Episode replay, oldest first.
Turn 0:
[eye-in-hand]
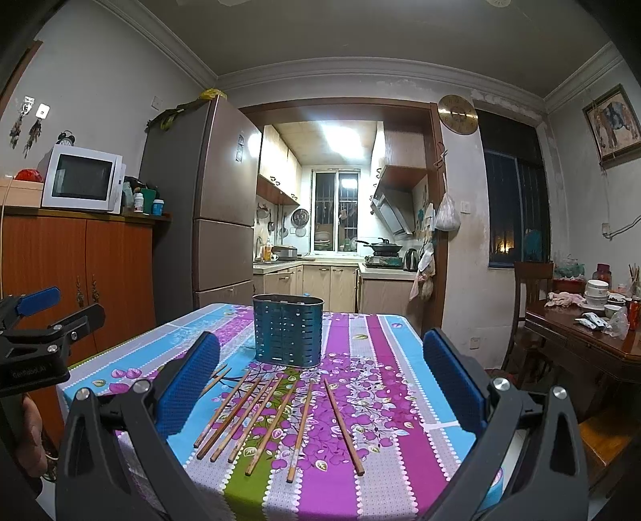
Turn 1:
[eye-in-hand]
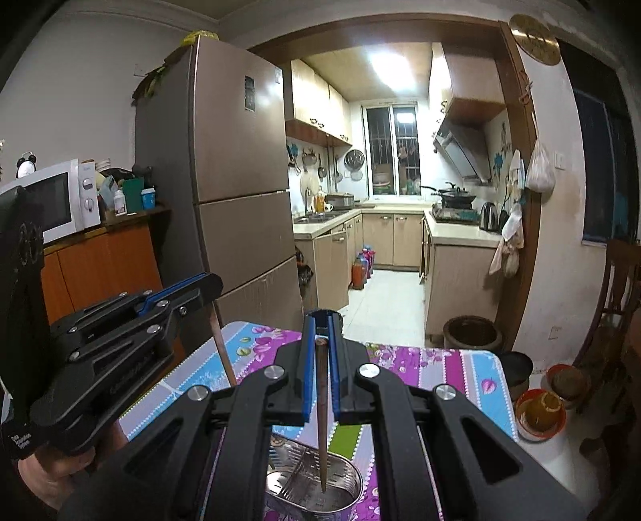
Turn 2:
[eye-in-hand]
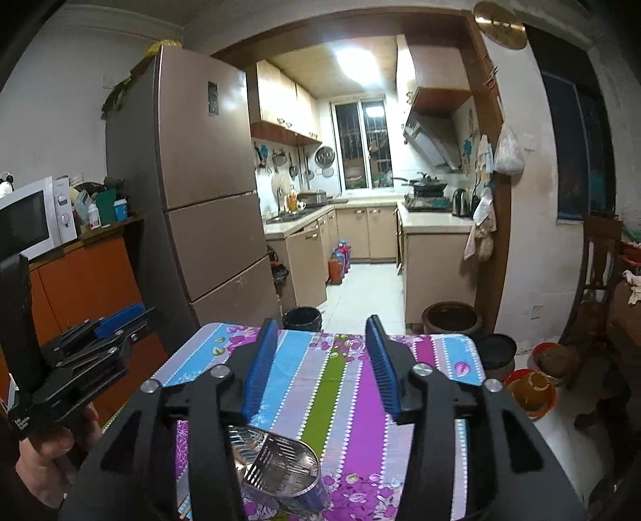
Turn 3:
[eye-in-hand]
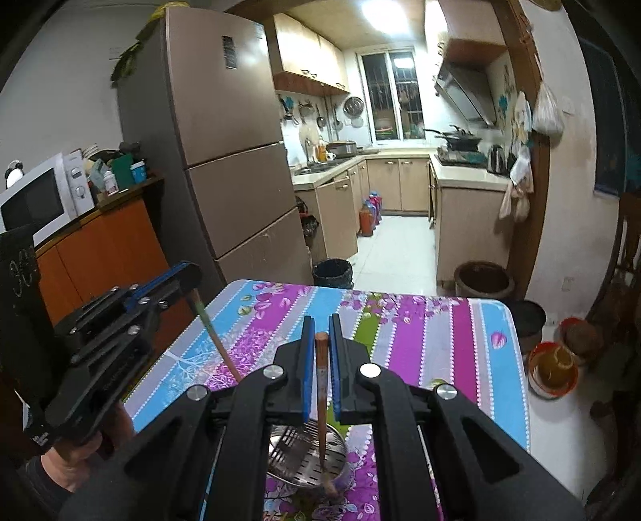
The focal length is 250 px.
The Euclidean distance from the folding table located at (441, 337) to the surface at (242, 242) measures 79 centimeters.
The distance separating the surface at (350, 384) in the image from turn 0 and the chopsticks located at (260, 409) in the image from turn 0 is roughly 18 centimeters.
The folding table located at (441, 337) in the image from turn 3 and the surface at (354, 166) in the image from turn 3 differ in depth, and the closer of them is the folding table located at (441, 337) in the image from turn 3.
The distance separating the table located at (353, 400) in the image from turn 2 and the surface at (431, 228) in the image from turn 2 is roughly 125 centimeters.
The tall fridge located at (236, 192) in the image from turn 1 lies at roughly 88 centimeters from the camera.
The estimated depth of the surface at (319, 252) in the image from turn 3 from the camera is 185 centimeters.
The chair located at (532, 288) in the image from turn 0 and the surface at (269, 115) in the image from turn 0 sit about 255 centimeters from each other.
